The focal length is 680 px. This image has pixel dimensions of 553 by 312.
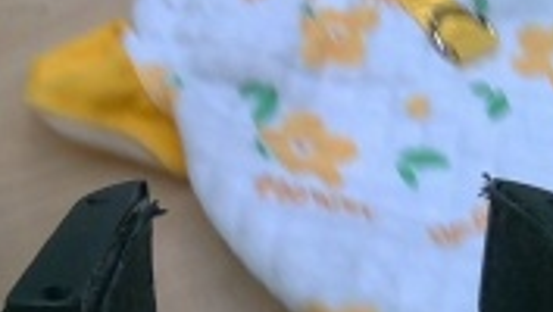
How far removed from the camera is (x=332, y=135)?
201 mm

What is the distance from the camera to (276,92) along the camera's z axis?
0.689 feet

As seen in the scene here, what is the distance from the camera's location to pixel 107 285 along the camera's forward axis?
75 millimetres

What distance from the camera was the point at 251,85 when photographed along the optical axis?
21.0cm

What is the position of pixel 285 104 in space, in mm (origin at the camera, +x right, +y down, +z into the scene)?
(3, -15, 209)

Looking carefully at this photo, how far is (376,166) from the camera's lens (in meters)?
0.193

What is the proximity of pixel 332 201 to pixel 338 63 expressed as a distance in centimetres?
5.4

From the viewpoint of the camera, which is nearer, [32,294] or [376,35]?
[32,294]

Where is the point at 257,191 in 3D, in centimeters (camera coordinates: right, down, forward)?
(-0.5, 1.0, 18.1)

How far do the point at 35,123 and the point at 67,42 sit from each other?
37mm

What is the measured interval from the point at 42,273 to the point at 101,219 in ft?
0.047

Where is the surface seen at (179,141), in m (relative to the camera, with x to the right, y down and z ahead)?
(-0.029, -0.004, 0.201)

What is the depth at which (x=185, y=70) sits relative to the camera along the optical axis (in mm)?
209

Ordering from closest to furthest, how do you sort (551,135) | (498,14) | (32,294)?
(32,294) → (551,135) → (498,14)

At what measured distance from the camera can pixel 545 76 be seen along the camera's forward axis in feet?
0.722

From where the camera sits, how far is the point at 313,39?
0.217 metres

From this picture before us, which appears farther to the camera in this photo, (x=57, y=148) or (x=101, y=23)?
(x=101, y=23)

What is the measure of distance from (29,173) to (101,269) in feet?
0.474

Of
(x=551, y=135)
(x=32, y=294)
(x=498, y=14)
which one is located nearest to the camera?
(x=32, y=294)

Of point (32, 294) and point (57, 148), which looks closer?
point (32, 294)

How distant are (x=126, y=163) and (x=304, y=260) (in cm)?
7.2

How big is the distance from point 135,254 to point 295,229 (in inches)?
3.57

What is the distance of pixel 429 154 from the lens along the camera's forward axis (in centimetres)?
19.7
